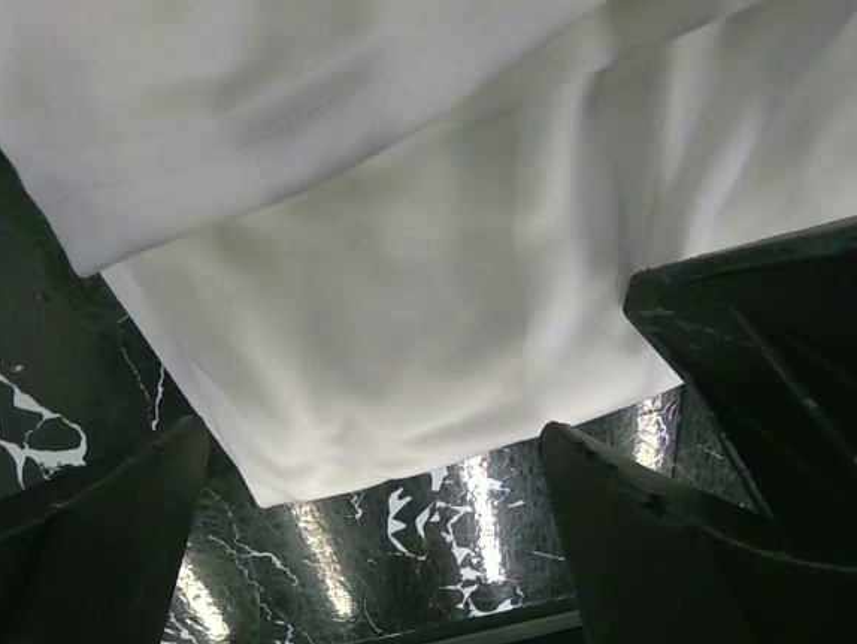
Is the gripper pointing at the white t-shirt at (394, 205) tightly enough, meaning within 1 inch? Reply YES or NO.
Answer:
NO.
